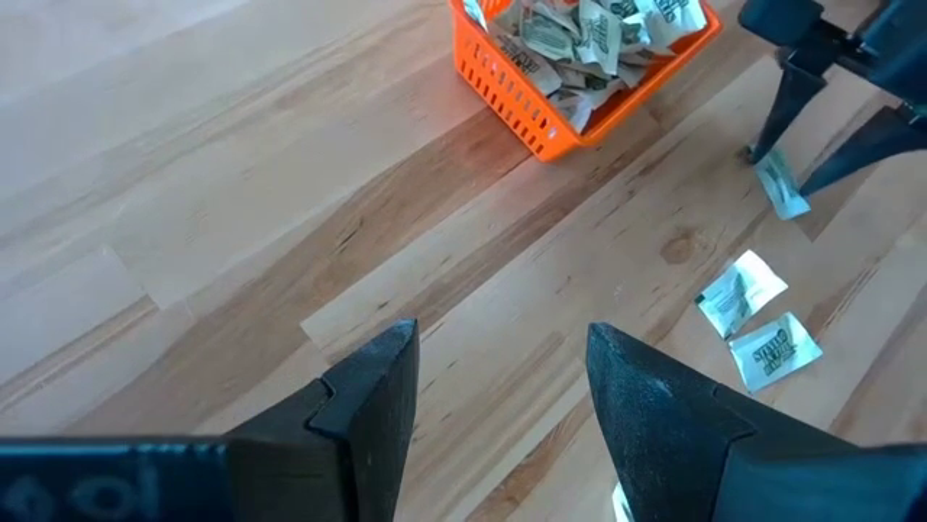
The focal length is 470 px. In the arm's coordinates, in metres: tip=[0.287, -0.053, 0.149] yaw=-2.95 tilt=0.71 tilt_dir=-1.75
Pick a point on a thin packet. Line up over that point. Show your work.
Thin packet: at (774, 350)
Going straight down, the gripper lands at: (401, 385)
Gap right in the image ~ 0.248 m
Gap up in the image ~ 0.025 m
Image right, in the arm's axes = (cos(yaw), sin(yaw)) = (cos(-2.95), sin(-2.95)) = (-0.982, -0.190)
Image up, in the arm's axes = (-sin(yaw), cos(yaw)) = (0.190, -0.982)
Move = gap right * image right + gap up * image up = 0.248 * (-0.982, -0.190) + 0.025 * (0.190, -0.982) = (-0.239, -0.072) m
Goal = tip + move = (0.287, -0.053) + (-0.239, -0.072) = (0.048, -0.125) m
Length of the move = sqrt((-0.239)**2 + (-0.072)**2) = 0.250 m
Lined up before the move (within 0.02 m)? 0.250 >= 0.02, so no
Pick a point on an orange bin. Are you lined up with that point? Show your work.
Orange bin: at (490, 73)
Going straight down, the gripper lands at: (401, 385)
Gap right in the image ~ 0.038 m
Gap up in the image ~ 0.176 m
Image right, in the arm's axes = (cos(yaw), sin(yaw)) = (cos(-2.95), sin(-2.95)) = (-0.982, -0.190)
Image up, in the arm's axes = (-sin(yaw), cos(yaw)) = (0.190, -0.982)
Move = gap right * image right + gap up * image up = 0.038 * (-0.982, -0.190) + 0.176 * (0.190, -0.982) = (-0.004, -0.180) m
Goal = tip + move = (0.287, -0.053) + (-0.004, -0.180) = (0.283, -0.233) m
Length of the move = sqrt((-0.004)**2 + (-0.180)**2) = 0.180 m
Lined up (within 0.02 m)? 0.180 >= 0.02, so no
